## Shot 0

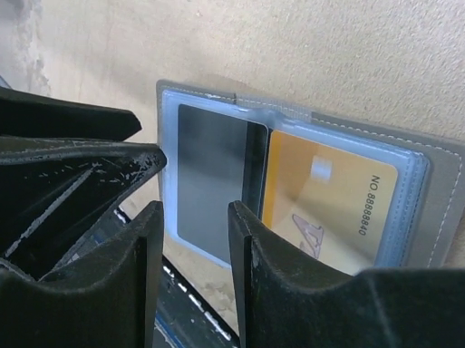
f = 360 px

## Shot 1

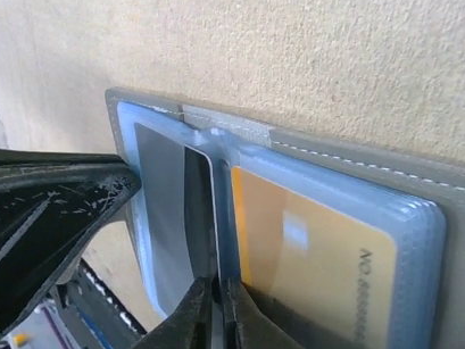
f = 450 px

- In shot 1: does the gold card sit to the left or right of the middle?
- right
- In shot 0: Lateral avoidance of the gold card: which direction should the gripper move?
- left
